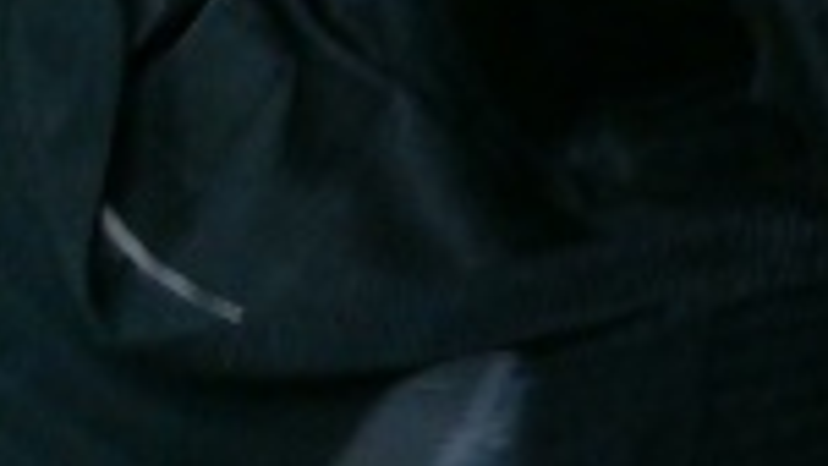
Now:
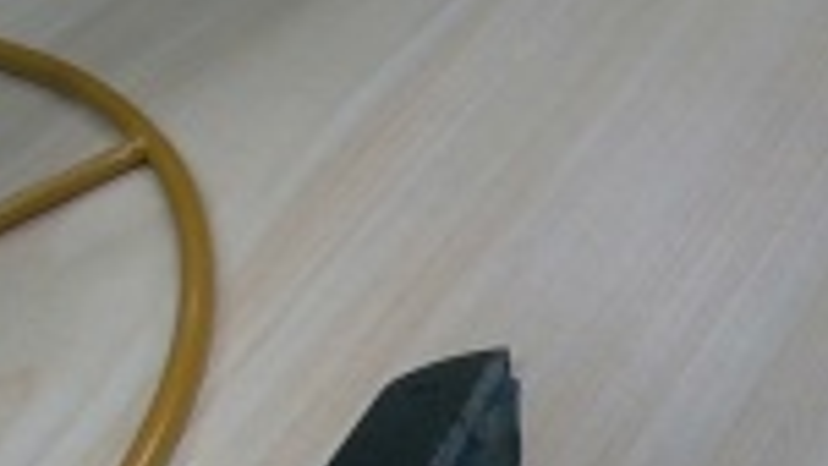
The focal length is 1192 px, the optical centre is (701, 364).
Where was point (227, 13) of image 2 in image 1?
out of view
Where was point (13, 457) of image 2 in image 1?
out of view
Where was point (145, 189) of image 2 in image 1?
out of view
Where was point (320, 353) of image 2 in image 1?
out of view
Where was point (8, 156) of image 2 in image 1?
out of view
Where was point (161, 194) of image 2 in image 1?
out of view
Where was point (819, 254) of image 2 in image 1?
out of view
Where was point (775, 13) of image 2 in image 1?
out of view
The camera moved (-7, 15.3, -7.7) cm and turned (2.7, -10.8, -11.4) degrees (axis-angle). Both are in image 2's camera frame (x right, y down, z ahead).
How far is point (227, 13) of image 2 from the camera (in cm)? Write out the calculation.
Match in image 1: out of view, so can't triangulate
Estimated depth ≈ 23.0 cm
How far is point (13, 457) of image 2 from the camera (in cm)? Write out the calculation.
Match in image 1: out of view, so can't triangulate
Estimated depth ≈ 17.1 cm
